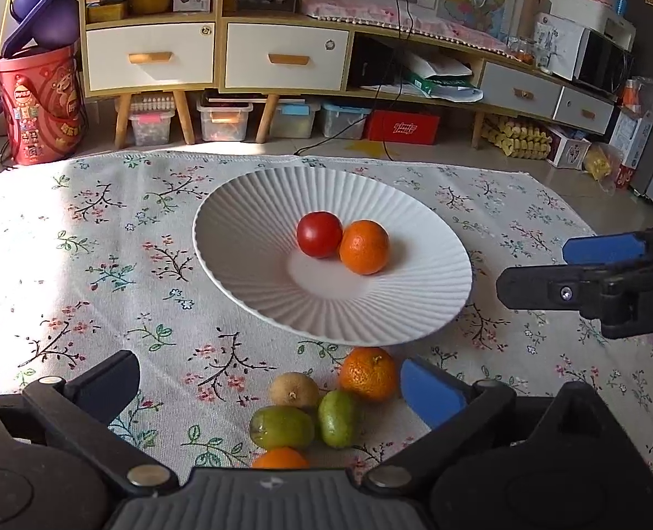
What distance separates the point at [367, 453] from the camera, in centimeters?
21.7 centimeters.
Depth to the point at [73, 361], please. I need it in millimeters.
217 millimeters.
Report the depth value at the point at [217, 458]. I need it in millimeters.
196 millimeters.
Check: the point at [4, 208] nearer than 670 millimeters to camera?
Yep.
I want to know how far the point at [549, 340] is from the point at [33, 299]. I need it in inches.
16.4 inches.
